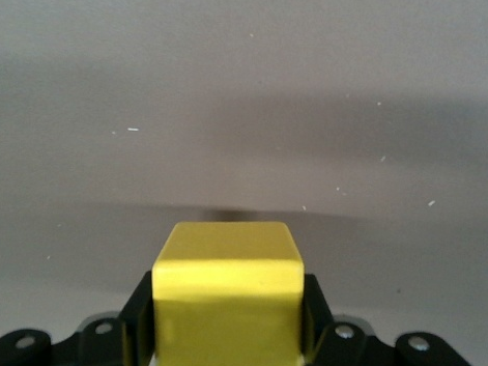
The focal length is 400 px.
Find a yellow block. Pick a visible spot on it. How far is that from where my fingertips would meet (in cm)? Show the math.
Where the fingertips would meet: at (234, 294), depth ≈ 16.4 cm
Yellow block: at (227, 279), depth ≈ 13.1 cm
Forward = object depth − fingertip depth = 13.1 − 16.4 = -3.3 cm
Right of the fingertips ≈ 0.0 cm
Down from the fingertips ≈ -1.7 cm
Straight-line distance = √(forward² + right² + down²) = √((-3.3)² + 0.0² + (-1.7)²) = 3.7 cm
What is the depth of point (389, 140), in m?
0.188
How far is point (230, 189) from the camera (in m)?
0.195
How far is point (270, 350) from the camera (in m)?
0.134
